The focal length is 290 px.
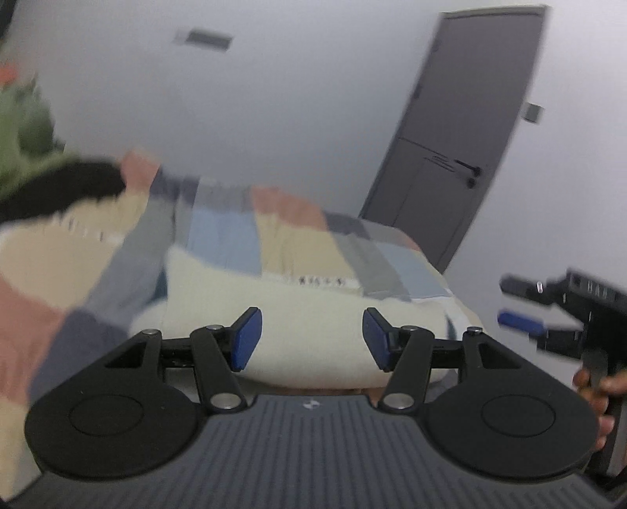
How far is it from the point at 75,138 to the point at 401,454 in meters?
2.121

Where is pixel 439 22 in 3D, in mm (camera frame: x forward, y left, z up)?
(1500, -898, 1626)

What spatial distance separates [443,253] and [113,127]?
204.5cm

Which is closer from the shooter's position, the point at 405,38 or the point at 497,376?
the point at 497,376

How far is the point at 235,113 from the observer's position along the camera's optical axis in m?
1.581

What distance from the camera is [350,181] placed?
2.017m

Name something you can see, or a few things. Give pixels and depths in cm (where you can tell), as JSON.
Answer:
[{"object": "cream garment", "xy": [298, 313]}, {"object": "patchwork bedspread", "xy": [243, 235], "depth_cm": 68.0}]

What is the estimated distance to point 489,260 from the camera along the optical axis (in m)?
1.117

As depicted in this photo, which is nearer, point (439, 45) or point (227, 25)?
point (227, 25)

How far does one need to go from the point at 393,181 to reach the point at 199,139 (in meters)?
1.276

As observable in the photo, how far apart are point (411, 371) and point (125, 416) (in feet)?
0.243

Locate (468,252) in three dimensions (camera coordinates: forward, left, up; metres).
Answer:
(1.233, -0.720, -0.024)

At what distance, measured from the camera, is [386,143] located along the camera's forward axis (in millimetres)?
1927

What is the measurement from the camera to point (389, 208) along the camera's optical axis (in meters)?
1.872

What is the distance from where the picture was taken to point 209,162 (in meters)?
1.691

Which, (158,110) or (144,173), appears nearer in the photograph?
(144,173)

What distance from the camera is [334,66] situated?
1.568 metres

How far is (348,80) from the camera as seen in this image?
1.637 metres
